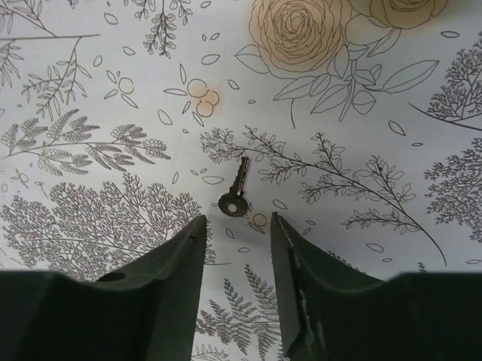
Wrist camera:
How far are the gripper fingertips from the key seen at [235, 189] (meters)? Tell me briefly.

The distance separating the key seen at [235, 189] from the fingertips is 0.017 meters.

